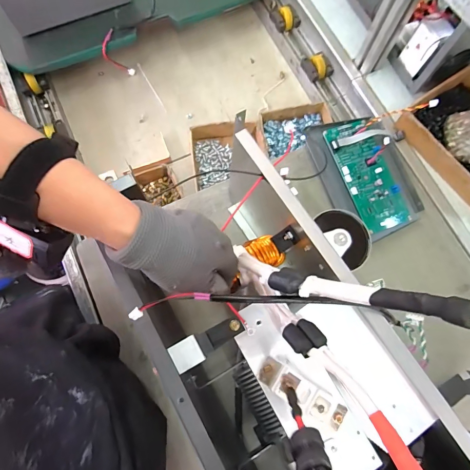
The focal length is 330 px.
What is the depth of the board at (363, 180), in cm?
57.2
